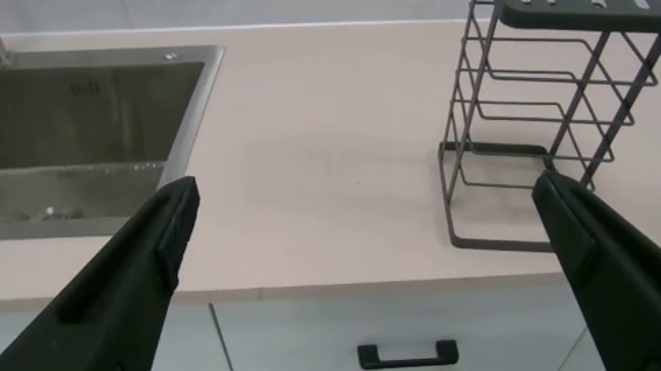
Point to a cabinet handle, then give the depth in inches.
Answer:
<409, 363>, 18 in
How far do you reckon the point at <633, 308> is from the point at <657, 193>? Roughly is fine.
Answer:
About 18 in.
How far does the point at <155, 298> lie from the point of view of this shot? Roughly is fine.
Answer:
About 4 in.
